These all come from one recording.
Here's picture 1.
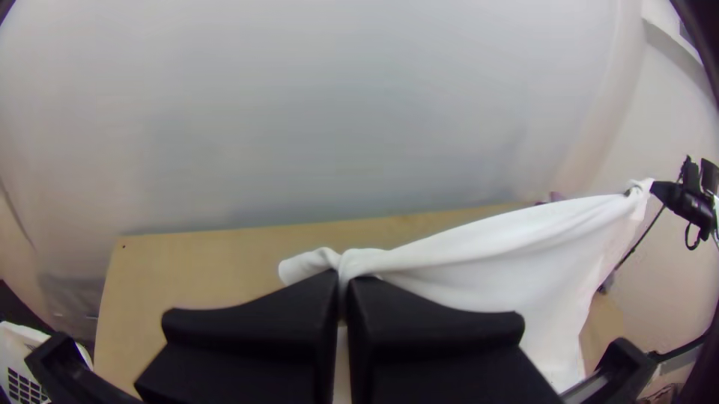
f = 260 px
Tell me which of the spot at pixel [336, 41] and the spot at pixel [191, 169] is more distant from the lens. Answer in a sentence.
Looking at the spot at pixel [336, 41] and the spot at pixel [191, 169], the one further back is the spot at pixel [191, 169].
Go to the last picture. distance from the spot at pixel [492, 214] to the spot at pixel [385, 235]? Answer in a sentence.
The spot at pixel [492, 214] and the spot at pixel [385, 235] are 343 millimeters apart.
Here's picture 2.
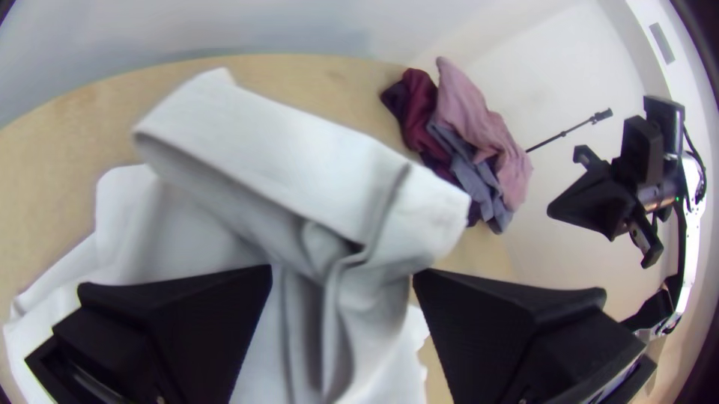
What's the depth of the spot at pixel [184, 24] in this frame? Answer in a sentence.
The spot at pixel [184, 24] lies at roughly 178 millimeters from the camera.
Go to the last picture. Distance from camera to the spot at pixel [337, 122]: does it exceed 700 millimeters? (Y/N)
N
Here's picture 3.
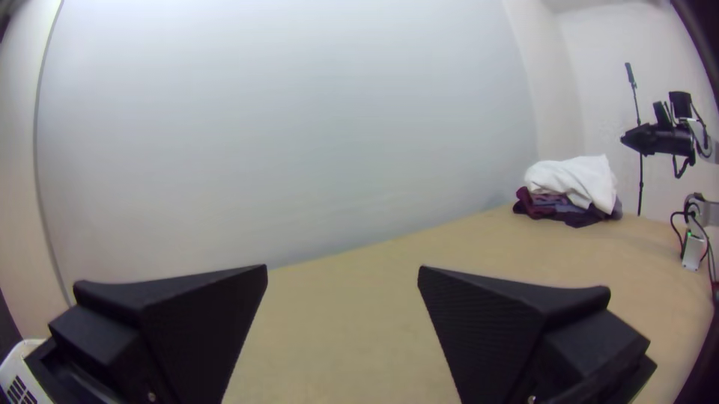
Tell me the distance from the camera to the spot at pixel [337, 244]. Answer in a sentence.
The distance between the camera and the spot at pixel [337, 244] comes out to 631 millimeters.
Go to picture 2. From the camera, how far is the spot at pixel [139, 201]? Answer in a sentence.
The picture puts the spot at pixel [139, 201] at a depth of 130 millimeters.
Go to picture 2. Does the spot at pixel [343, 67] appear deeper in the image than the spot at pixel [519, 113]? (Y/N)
N
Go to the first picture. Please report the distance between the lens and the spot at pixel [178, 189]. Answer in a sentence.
From the look of it, the spot at pixel [178, 189] is 381 millimeters from the camera.
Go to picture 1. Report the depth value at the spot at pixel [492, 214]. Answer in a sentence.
From the look of it, the spot at pixel [492, 214] is 612 millimeters from the camera.
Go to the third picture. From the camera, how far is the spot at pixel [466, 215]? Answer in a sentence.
From the lens, the spot at pixel [466, 215] is about 783 millimeters away.
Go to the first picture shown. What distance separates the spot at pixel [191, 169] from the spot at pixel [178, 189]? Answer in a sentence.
The actual distance between the spot at pixel [191, 169] and the spot at pixel [178, 189] is close to 49 millimeters.
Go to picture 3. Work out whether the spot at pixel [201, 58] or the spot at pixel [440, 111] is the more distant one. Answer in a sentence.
Comparing the spot at pixel [201, 58] with the spot at pixel [440, 111], the object at greater depth is the spot at pixel [440, 111].
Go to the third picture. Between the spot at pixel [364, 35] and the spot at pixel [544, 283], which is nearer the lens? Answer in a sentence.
The spot at pixel [544, 283] and the spot at pixel [364, 35] differ in depth, and the closer of them is the spot at pixel [544, 283].
